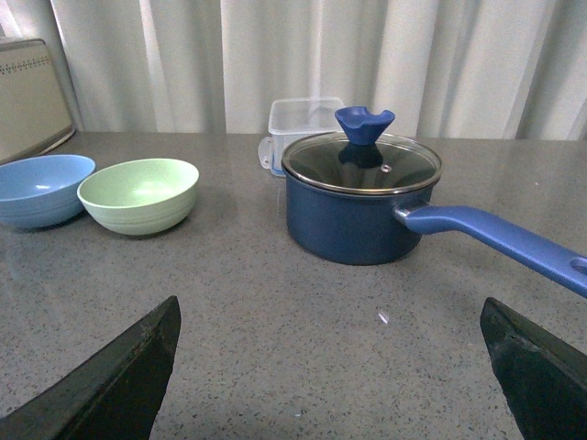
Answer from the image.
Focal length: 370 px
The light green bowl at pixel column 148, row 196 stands 5.6 centimeters high.
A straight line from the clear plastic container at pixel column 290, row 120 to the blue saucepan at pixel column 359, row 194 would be 45.0 centimeters long.
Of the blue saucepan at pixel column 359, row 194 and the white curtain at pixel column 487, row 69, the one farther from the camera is the white curtain.
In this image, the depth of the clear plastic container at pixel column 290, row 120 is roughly 74.0 centimeters.
